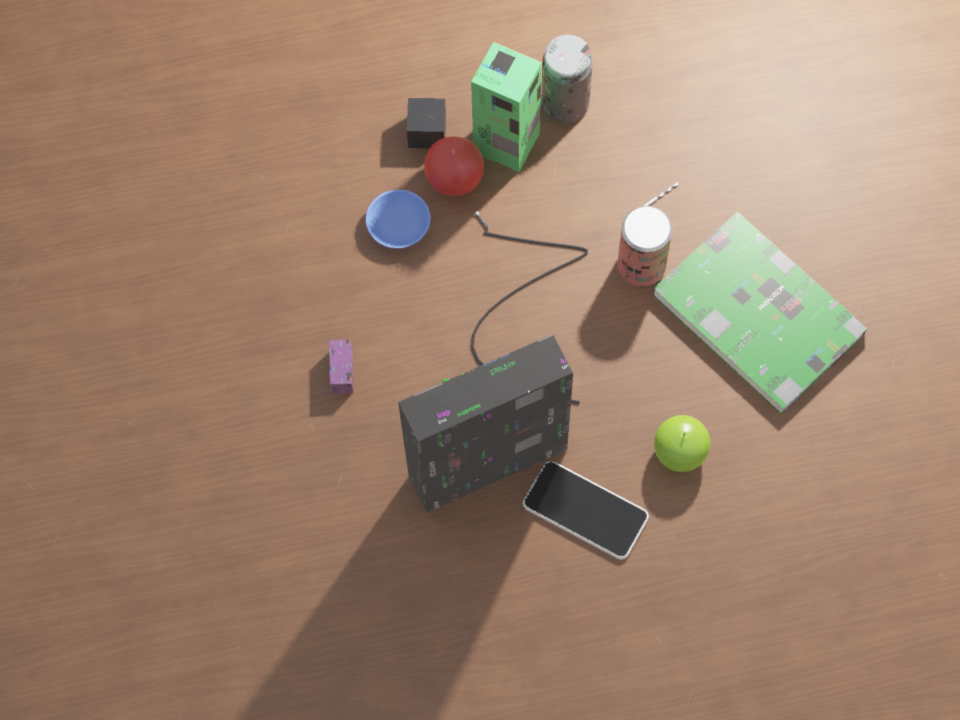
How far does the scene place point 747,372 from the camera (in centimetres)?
274.1

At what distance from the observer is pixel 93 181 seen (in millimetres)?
2881

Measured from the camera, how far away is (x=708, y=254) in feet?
9.197

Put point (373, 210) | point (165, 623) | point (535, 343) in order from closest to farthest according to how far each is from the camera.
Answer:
point (535, 343), point (165, 623), point (373, 210)

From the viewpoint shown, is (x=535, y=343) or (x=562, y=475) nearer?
(x=535, y=343)

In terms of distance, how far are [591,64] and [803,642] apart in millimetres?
814

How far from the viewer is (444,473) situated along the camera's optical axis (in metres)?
2.588

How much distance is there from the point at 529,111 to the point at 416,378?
1.262 ft

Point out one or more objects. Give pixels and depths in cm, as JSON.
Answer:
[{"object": "book", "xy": [759, 312], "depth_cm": 277.2}]

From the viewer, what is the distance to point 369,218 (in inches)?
111.62

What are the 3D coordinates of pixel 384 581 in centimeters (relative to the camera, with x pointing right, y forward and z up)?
(-12.2, 266.9, -28.3)

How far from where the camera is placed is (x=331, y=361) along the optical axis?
9.000ft

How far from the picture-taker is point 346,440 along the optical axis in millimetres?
2739

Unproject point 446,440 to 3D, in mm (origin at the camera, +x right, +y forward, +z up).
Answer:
(-40, 2480, -96)

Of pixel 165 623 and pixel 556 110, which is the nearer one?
pixel 165 623

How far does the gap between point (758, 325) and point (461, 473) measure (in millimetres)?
459

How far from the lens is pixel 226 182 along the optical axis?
2.878m

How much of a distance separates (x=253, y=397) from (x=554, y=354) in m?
0.485
